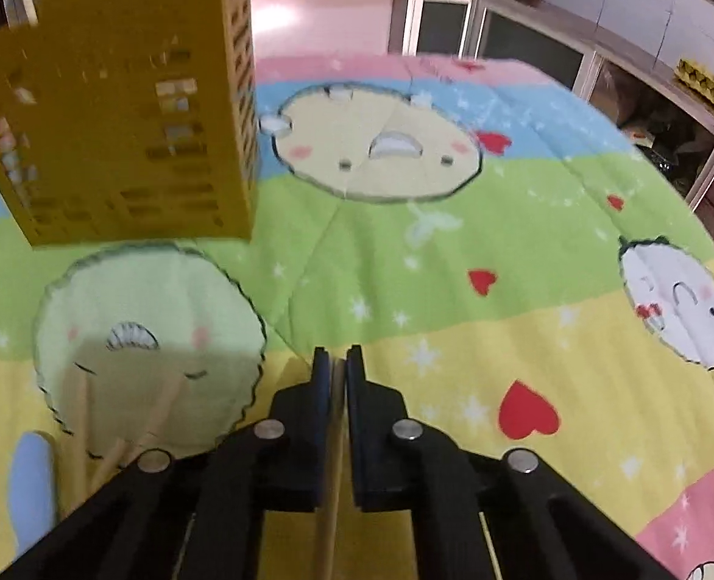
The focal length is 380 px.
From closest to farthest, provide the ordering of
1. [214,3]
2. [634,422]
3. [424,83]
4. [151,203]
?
1. [214,3]
2. [634,422]
3. [151,203]
4. [424,83]

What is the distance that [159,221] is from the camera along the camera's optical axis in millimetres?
169

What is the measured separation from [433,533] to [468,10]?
160.6 cm

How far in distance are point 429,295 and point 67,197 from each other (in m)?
0.188

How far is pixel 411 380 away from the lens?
0.468 feet

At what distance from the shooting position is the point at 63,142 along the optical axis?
0.123 m

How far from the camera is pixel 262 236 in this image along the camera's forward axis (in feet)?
0.605

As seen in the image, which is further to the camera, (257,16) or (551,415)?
(257,16)

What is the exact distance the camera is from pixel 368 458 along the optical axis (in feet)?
0.253

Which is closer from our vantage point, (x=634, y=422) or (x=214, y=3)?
(x=214, y=3)

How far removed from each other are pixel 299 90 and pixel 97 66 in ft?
0.632

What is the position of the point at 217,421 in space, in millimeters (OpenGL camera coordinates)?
(-52, -51, -130)

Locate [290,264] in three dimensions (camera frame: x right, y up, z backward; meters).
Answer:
(-0.031, 0.012, -0.174)

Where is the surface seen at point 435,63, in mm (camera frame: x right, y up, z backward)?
(83, 228, -327)

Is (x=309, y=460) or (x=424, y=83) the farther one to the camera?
(x=424, y=83)

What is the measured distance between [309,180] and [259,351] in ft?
0.355

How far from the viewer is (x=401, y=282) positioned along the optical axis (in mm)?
168

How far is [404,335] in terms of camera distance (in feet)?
0.505

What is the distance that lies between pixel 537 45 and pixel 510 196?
1.240 meters

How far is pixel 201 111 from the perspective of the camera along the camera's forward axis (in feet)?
0.424

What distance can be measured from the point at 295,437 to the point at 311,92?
0.882 ft

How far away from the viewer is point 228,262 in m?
0.173

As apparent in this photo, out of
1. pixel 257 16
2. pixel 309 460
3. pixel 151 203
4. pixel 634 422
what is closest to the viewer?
pixel 309 460
